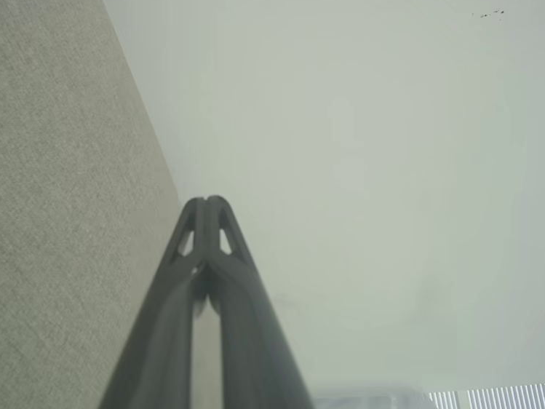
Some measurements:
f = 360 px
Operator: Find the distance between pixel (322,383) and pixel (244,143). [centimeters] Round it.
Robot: 90 centimeters.
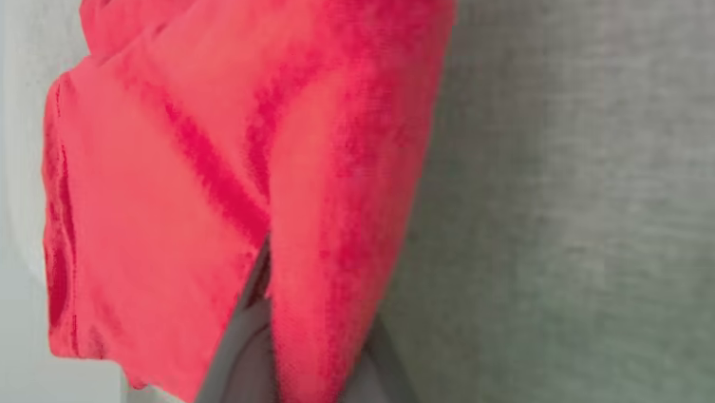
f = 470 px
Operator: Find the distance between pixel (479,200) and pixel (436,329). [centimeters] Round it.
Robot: 4 centimeters.
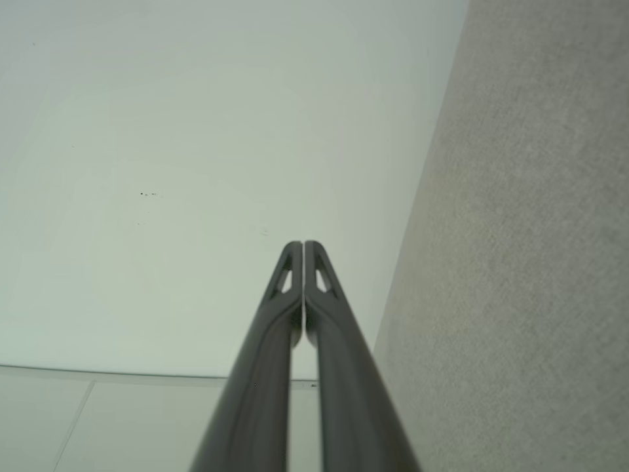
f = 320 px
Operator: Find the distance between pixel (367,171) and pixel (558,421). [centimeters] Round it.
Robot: 51 centimeters.
